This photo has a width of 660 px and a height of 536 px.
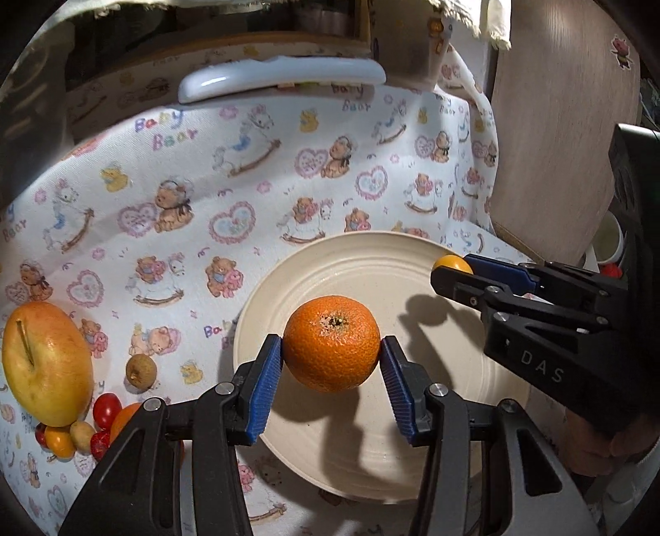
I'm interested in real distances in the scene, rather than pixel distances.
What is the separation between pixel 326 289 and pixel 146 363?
0.464 ft

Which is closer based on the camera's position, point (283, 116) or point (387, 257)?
point (283, 116)

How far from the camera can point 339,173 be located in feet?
0.659

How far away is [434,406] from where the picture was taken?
6.6cm

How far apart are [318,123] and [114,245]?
16.5 centimetres

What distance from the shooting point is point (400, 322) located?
0.566ft

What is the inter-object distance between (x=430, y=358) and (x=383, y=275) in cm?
7.6

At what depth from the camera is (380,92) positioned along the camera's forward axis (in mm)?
163

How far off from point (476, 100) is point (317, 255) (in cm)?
27.6

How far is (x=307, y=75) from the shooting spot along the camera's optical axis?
119 millimetres

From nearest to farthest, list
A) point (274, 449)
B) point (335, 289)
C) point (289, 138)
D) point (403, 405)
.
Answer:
point (403, 405) < point (274, 449) < point (289, 138) < point (335, 289)

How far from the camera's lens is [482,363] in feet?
0.483

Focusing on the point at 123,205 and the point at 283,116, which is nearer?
the point at 123,205

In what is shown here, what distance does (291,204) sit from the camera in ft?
0.632

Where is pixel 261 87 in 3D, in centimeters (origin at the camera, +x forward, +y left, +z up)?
(11.7, 4.0, 11.2)

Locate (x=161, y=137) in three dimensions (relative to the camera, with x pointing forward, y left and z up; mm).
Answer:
(104, 94, 77)

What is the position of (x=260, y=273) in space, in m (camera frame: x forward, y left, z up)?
(0.202, 0.056, 0.001)

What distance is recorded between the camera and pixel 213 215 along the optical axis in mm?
160

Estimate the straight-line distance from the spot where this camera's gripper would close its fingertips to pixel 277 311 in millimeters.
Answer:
54

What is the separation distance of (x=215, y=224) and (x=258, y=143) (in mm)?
64

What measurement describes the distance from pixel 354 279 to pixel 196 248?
0.122 meters

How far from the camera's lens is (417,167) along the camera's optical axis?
0.231 m

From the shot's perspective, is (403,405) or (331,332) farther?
(331,332)

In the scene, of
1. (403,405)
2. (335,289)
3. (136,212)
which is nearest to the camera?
(403,405)

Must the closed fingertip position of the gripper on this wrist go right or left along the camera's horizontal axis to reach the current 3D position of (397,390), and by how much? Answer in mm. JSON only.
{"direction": "right", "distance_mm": 25}

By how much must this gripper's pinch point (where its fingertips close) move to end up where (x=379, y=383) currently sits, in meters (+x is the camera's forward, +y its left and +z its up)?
(0.011, -0.031, -0.031)

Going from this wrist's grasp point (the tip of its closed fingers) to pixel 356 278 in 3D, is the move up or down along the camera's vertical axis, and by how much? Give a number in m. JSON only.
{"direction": "up", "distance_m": 0.032}
